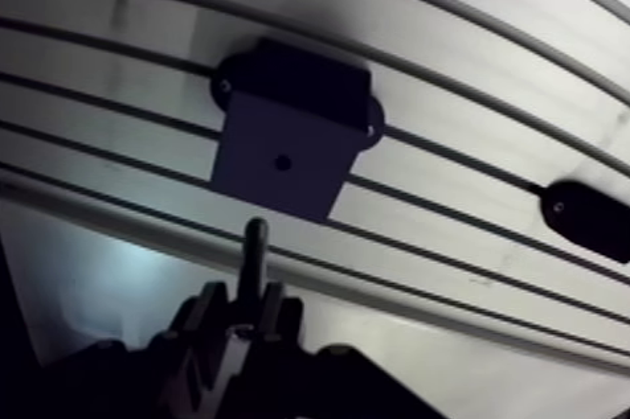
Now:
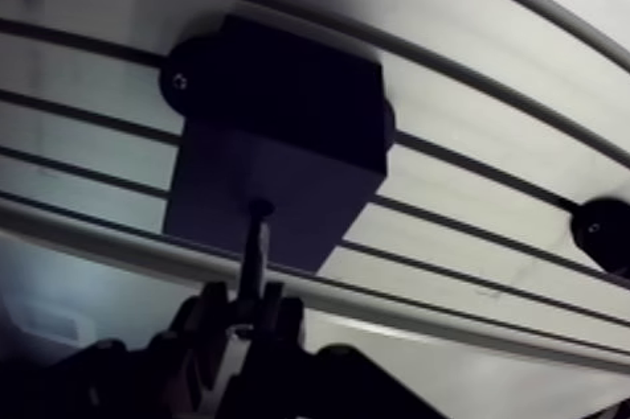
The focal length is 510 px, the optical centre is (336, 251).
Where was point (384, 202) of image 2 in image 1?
[381, 189]
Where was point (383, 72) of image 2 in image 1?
[372, 77]
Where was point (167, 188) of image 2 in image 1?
[208, 178]
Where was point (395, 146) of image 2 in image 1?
[384, 137]
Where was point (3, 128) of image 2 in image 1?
[82, 127]
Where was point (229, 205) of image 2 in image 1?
[259, 162]
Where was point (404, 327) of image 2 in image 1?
[410, 316]
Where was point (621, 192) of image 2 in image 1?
[579, 174]
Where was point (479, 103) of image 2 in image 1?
[447, 100]
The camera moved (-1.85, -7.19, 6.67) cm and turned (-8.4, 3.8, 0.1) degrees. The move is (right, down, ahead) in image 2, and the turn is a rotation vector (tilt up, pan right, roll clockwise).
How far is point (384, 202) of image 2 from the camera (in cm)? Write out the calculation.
Match in image 1: (381, 189)
Lens distortion: small
Corrected for the turn = (381, 189) rotated by (8.4, -3.8, -0.1) degrees = (348, 111)
Parallax in y = 111 - 202 = -91 px
Pixels from centre = 111 - 251 = -140 px
Depth = (focal length * move down - pixels from centre * move ahead) / parallax = (510 * (-7.19) - (-140) * 6.67) / (-91) = (-3666.9 - (-933.8)) / (-91) = -2733.1 / (-91) = 30.0 cm
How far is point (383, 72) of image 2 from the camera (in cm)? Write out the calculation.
Match in image 1: (372, 77)
Lens distortion: too large to triangulate
Depth: about 21.9 cm
